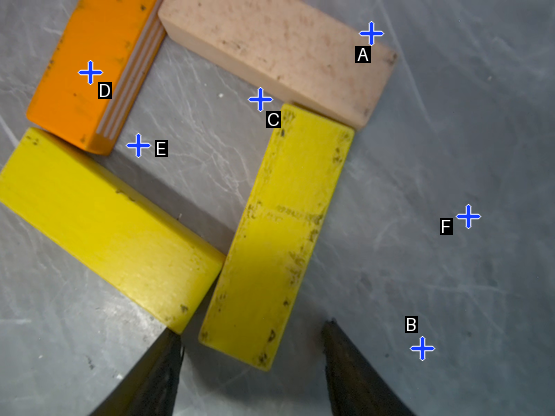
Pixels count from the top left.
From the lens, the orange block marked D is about 81 mm away.
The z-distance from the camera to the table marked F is 108 mm.
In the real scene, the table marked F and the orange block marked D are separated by 162 mm, point to point.
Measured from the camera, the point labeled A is 105 mm away.
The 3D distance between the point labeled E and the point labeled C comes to 57 mm.
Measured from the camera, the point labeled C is 101 mm away.
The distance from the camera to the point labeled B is 106 mm.
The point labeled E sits 96 mm from the camera.
